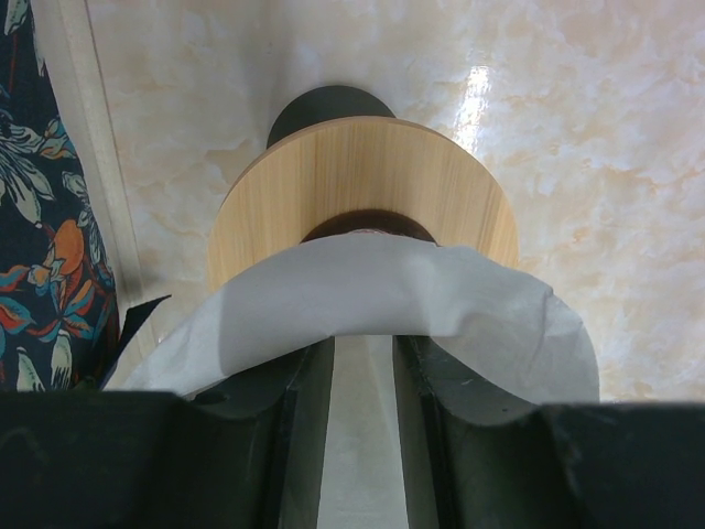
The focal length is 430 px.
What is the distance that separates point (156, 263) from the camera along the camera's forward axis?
30.8 centimetres

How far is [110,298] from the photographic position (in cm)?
27.7

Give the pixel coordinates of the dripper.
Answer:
(332, 110)

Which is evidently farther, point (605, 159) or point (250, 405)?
point (605, 159)

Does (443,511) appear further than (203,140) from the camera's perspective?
No

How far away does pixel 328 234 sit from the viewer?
154 millimetres

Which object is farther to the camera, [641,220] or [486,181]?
[641,220]

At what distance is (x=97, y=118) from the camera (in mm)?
253

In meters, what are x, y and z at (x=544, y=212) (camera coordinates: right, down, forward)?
(0.140, -0.040, 0.322)

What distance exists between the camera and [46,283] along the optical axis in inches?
7.92

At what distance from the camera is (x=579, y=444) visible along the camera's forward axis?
0.031 metres

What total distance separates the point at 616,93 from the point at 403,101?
144mm

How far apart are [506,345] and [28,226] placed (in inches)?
8.24

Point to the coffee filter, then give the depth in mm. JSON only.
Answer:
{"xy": [441, 310], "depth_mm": 106}

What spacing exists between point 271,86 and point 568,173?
21.5cm

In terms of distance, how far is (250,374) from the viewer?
0.293 feet

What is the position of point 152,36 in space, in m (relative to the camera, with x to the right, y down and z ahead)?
(-0.116, -0.128, 0.240)

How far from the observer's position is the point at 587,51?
0.269 meters
